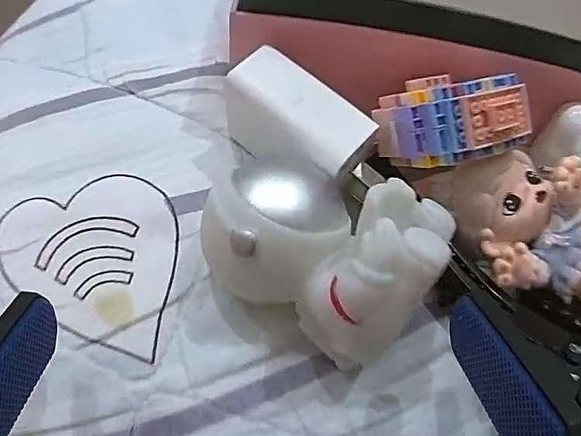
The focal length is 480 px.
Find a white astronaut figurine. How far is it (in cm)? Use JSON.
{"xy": [275, 227], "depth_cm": 11.9}
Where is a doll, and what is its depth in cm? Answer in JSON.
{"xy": [537, 227], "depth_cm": 13.1}
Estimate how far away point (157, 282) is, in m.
0.145
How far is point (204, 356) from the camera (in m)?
0.132
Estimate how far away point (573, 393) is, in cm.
6.3
